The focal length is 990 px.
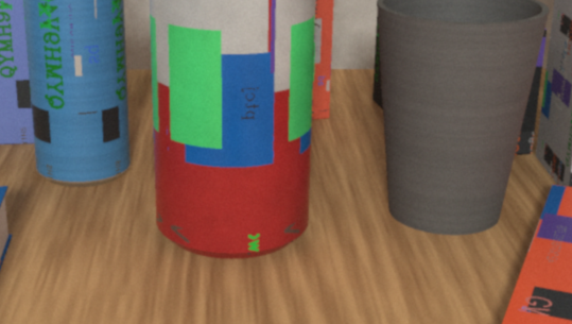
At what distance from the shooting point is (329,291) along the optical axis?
440 millimetres

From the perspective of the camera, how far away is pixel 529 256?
452 mm

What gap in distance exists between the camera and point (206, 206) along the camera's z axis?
0.452 m

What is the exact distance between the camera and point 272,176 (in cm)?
45.1

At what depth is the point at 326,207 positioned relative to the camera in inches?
20.67

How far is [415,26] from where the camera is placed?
1.496 ft

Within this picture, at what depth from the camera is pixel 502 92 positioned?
1.527ft

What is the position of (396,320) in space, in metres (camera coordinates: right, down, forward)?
(0.046, 0.066, 0.418)

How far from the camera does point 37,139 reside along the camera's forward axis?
0.540 metres

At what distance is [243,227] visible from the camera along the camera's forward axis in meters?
0.455
